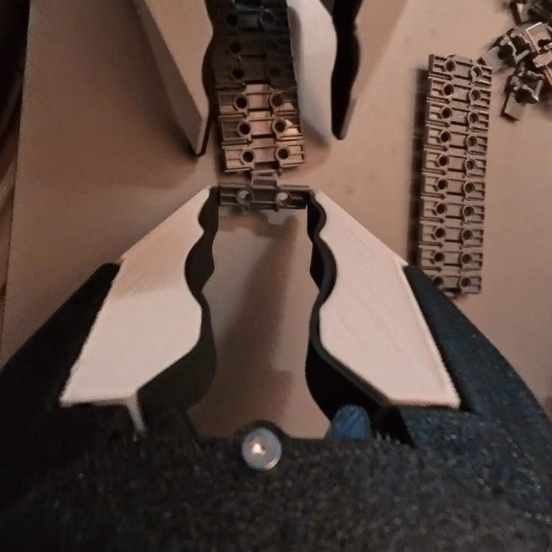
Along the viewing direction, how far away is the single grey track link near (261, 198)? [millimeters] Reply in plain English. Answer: The estimated depth of the single grey track link near (261, 198) from the camera is 145 millimeters.
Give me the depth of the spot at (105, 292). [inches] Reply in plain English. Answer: Measured from the camera, the spot at (105, 292) is 3.3 inches away.
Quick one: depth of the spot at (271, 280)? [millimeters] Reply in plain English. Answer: The camera is separated from the spot at (271, 280) by 164 millimeters.
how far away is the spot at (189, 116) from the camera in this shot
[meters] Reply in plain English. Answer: In this image, the depth of the spot at (189, 116) is roughly 0.123 meters.
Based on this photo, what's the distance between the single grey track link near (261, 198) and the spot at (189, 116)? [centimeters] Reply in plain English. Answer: The actual distance between the single grey track link near (261, 198) and the spot at (189, 116) is close to 4.3 centimeters.
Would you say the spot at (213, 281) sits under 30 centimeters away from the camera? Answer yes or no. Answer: Yes
